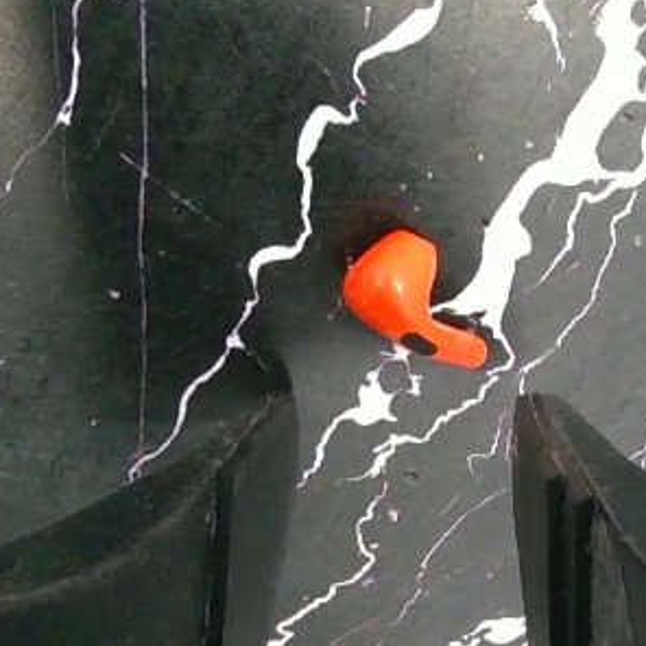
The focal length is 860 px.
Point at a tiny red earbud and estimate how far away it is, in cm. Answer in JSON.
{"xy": [389, 282], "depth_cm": 13.3}
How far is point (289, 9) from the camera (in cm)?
11.8
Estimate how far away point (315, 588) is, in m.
0.18
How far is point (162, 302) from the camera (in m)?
0.14
